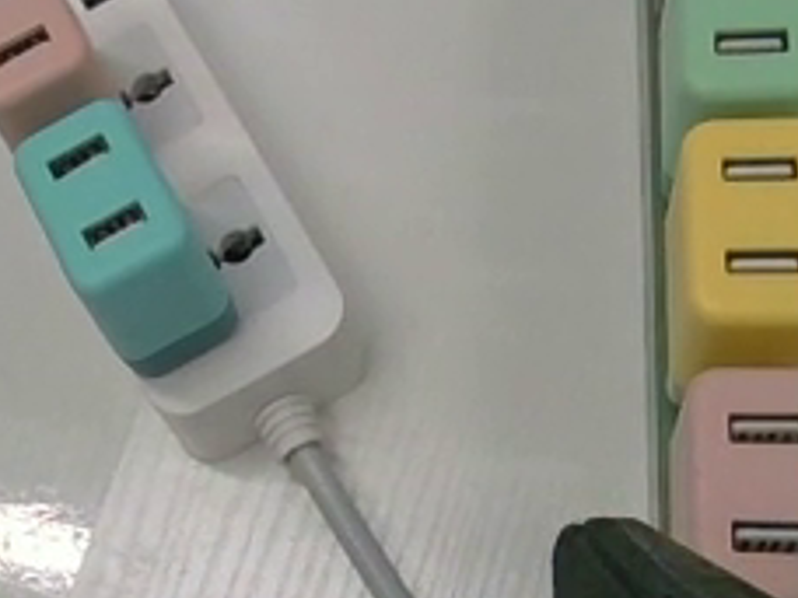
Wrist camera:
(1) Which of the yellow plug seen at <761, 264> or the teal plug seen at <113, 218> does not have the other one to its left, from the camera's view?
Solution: the teal plug
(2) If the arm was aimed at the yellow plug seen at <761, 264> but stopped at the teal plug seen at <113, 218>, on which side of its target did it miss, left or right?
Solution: left
